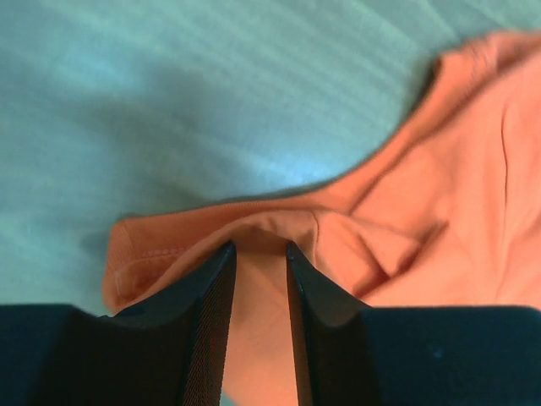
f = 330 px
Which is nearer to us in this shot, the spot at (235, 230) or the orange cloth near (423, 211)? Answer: The spot at (235, 230)
